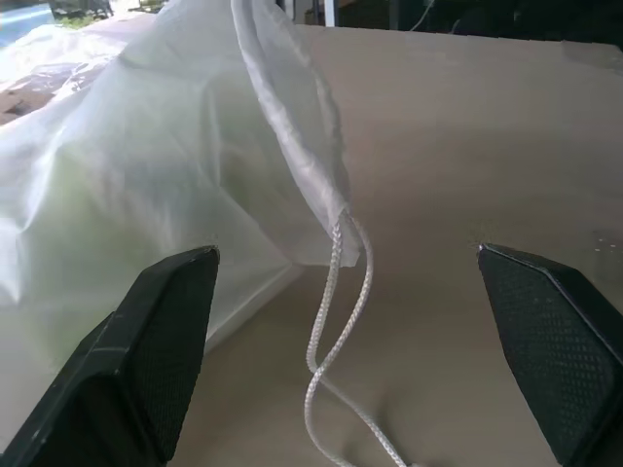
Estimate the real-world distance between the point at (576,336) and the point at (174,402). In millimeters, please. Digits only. 73
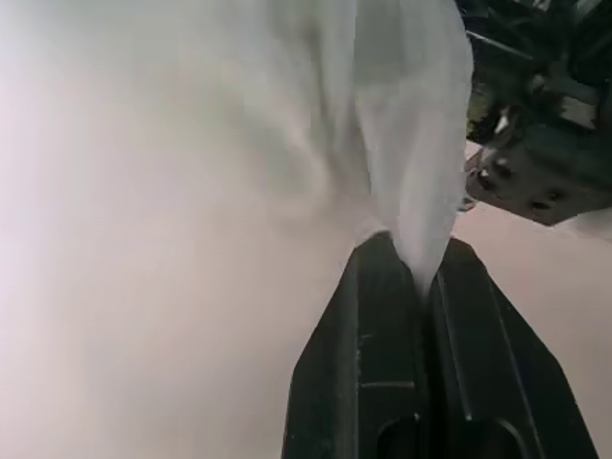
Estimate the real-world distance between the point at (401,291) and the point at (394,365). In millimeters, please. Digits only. 12
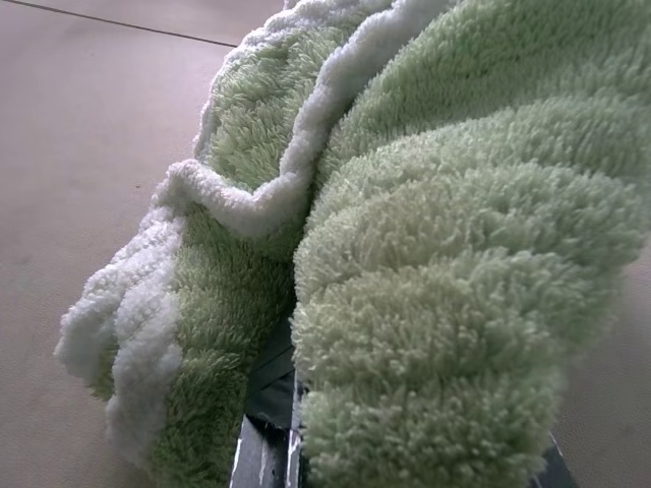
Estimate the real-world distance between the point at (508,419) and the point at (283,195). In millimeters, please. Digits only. 51
